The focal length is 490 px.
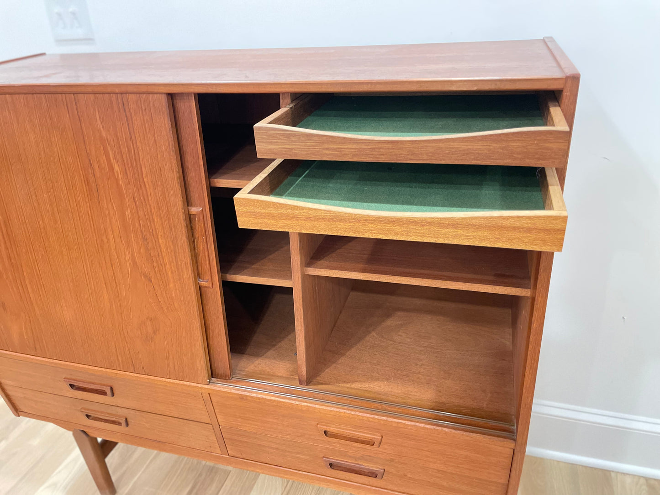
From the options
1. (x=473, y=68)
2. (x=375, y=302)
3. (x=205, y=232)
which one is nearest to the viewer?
(x=473, y=68)

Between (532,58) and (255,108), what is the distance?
0.62 metres

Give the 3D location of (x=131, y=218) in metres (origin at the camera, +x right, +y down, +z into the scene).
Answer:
(-0.34, -0.05, 0.84)

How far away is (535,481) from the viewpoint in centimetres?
139

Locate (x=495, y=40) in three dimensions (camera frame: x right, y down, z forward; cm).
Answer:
(35, -43, 103)

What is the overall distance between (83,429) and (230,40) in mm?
996

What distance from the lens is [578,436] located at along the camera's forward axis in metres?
1.42

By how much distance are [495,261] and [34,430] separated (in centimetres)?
161

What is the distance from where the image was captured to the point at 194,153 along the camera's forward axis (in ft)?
2.55

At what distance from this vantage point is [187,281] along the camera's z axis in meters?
0.87

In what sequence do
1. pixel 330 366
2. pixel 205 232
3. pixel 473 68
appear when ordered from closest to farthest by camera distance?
pixel 473 68 < pixel 205 232 < pixel 330 366

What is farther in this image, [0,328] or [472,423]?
[0,328]

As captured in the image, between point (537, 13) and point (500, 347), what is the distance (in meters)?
0.69

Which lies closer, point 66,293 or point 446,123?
point 446,123

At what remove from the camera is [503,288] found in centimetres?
76

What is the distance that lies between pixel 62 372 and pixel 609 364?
1.35 meters

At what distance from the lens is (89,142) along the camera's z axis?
0.79 meters

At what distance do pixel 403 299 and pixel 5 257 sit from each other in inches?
33.6

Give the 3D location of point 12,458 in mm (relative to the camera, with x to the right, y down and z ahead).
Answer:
(-988, 657, 1537)

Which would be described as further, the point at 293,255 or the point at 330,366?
the point at 330,366

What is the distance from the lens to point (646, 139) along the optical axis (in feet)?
3.47

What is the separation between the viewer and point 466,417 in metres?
0.86

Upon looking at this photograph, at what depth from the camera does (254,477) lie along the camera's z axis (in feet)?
4.78
